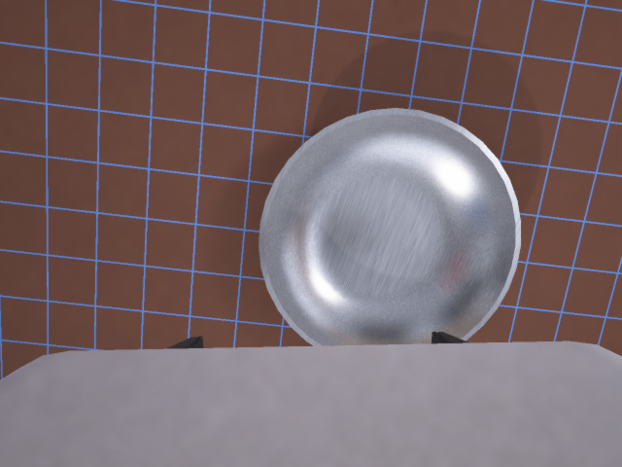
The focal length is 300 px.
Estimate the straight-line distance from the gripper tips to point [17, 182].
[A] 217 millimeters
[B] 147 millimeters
[A]
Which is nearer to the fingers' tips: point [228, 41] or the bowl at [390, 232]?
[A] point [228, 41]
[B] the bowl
[B]
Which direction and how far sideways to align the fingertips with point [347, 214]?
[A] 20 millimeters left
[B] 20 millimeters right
[B]
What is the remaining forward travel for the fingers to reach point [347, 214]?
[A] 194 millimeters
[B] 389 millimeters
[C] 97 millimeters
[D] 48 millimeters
[C]
